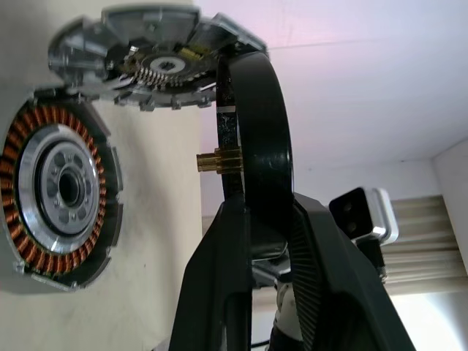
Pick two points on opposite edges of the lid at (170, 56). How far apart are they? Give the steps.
Real size ≈ 8.0 cm
Edges: (49, 63), (266, 51)
Apparent size = √((266 − 49)² + (63 − 51)²) = 217 px
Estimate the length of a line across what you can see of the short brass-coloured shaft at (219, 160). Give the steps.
Real size ≈ 1.0 cm
Edges: (219, 148), (220, 173)
Apparent size = √((220 − 219)² + (173 − 148)²) = 25 px
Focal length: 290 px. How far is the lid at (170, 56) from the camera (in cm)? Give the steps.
Depth = focal length × real size / apparent size = 290 × 8.0 / 217 = 10.7 cm
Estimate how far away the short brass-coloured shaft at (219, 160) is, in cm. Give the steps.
Depth = focal length × real size / apparent size = 290 × 1.0 / 25 = 11.6 cm
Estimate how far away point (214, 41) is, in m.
0.10
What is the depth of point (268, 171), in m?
0.08
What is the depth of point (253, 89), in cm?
8.8
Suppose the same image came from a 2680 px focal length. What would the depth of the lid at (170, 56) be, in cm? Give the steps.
Depth = focal length × real size / apparent size = 2680 × 8.0 / 217 = 98.8 cm
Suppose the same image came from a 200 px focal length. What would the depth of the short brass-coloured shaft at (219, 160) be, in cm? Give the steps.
Depth = focal length × real size / apparent size = 200 × 1.0 / 25 = 8.0 cm
